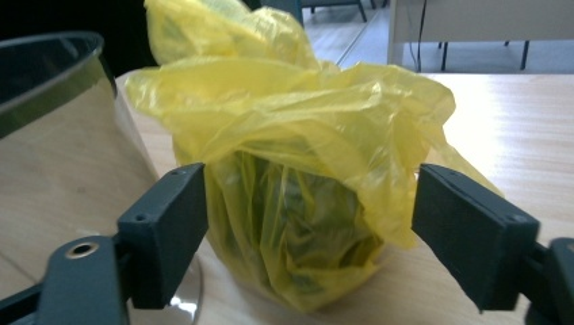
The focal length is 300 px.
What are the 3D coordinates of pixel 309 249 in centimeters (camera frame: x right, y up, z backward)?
(1.1, -4.0, -13.5)

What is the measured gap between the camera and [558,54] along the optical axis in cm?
176.3

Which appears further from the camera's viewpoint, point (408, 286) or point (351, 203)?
point (408, 286)

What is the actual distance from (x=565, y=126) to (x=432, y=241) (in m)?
0.293

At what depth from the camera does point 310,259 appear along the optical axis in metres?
0.140

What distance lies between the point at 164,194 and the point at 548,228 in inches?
9.62

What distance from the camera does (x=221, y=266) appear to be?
21.4cm

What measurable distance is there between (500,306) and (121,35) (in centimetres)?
155.7

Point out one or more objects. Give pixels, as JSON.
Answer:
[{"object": "yellow bag", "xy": [298, 203]}]

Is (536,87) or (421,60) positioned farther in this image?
(421,60)

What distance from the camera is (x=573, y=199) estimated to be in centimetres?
21.2

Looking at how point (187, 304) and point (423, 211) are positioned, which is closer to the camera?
point (423, 211)

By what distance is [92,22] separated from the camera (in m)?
1.186

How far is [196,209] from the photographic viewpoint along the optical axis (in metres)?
0.090

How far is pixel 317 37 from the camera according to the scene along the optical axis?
8.994 feet

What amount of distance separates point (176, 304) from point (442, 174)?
17.2cm

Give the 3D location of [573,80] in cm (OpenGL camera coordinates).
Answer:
(32.8, 9.3, -33.5)

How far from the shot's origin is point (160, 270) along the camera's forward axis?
0.067 metres
